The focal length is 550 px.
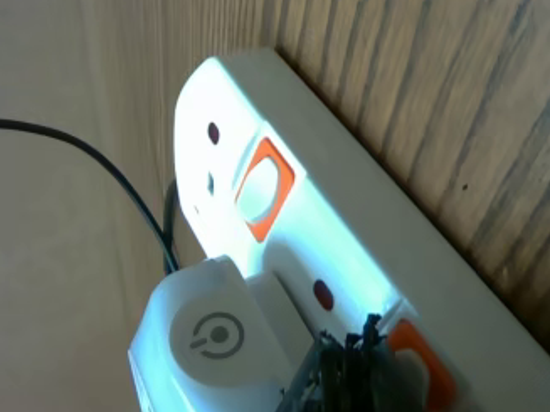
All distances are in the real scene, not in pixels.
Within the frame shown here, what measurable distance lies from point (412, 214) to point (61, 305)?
60.2cm

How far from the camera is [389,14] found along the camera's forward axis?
0.107 meters

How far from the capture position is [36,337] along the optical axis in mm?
669

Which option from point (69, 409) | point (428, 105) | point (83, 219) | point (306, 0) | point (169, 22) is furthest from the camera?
point (69, 409)

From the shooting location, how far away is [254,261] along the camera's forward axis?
0.458 ft

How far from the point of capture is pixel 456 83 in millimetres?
96

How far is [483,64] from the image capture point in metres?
0.089

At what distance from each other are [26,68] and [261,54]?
326 millimetres

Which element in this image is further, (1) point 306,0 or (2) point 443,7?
(1) point 306,0

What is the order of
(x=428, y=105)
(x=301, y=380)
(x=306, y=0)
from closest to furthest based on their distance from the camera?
(x=301, y=380)
(x=428, y=105)
(x=306, y=0)

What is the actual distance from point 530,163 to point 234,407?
6.6cm

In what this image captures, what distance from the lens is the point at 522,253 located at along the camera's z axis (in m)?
0.094

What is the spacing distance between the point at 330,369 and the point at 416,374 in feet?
0.082

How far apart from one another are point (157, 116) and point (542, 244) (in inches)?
9.32

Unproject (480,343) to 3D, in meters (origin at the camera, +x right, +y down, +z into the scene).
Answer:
(0.036, 0.024, 0.094)

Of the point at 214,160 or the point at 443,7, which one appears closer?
the point at 443,7

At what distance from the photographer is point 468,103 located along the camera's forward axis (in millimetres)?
95

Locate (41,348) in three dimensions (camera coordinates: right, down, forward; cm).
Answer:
(-26.3, 16.2, 69.0)

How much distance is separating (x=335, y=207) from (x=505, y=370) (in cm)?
4.5

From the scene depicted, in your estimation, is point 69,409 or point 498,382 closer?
point 498,382

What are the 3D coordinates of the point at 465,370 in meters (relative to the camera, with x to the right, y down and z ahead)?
(0.032, 0.028, 0.090)

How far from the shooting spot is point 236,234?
0.150m

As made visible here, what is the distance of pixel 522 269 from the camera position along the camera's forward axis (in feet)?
0.312
